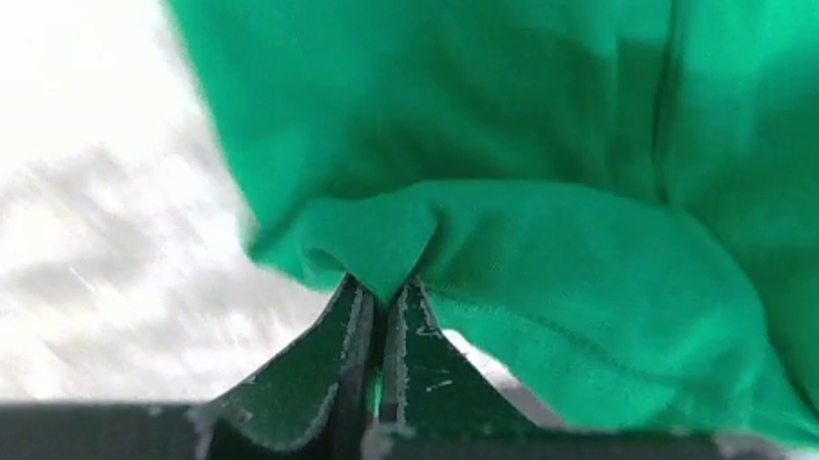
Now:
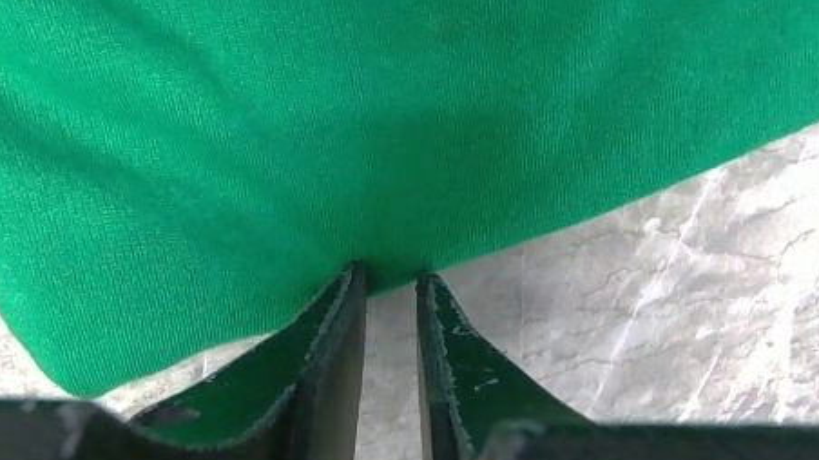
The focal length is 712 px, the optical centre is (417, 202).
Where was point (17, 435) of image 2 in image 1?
on the gripper
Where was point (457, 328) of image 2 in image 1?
on the gripper
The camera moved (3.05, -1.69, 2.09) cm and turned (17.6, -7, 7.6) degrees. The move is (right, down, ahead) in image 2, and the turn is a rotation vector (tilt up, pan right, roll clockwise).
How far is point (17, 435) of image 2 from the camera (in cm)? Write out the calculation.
Match in image 1: it moves with the camera, so can't triangulate
Estimated depth ≈ 3.3 cm
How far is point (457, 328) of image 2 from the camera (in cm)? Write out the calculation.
Match in image 1: it moves with the camera, so can't triangulate
Estimated depth ≈ 10.8 cm
